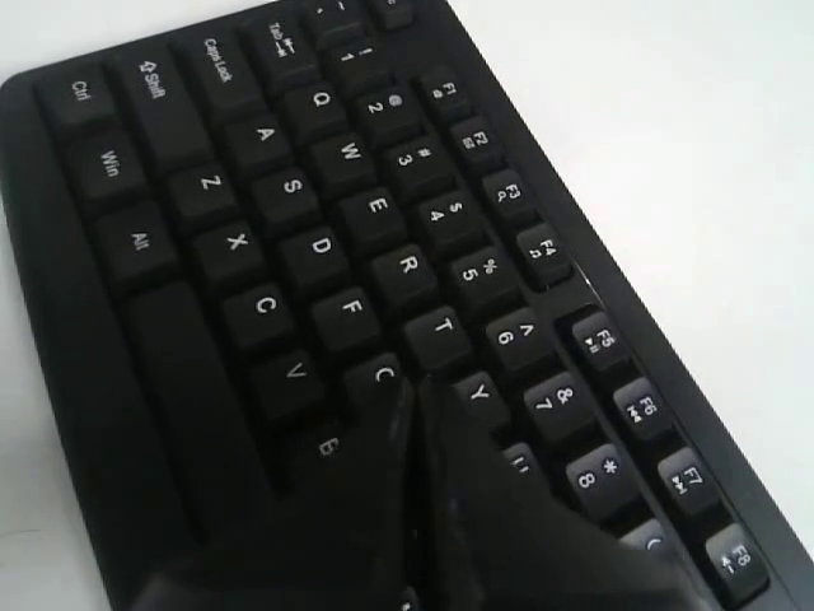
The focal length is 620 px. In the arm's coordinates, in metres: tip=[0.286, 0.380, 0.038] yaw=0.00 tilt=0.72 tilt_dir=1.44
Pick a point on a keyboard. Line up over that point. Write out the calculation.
Keyboard: pixel (284, 206)
Where the gripper would land: (397, 465)
Error right in the picture ~ -0.031 m
Error up in the picture ~ 0.065 m
Picture right, in the arm's axes = (cos(yaw), sin(yaw)) = (cos(0.00), sin(0.00)) = (1.000, 0.000)
Picture up, in the arm's axes = (-sin(yaw), cos(yaw)) = (0.000, 1.000)
Move = error right * picture right + error up * picture up = -0.031 * (1.000, 0.000) + 0.065 * (0.000, 1.000) = (-0.031, 0.065) m
New position = tip + move = (0.286, 0.380) + (-0.031, 0.065) = (0.255, 0.445) m
Length of the move = sqrt((-0.031)**2 + 0.065**2) = 0.072 m
Lined up before the move (within 0.02 m)? 0.072 >= 0.02, so no
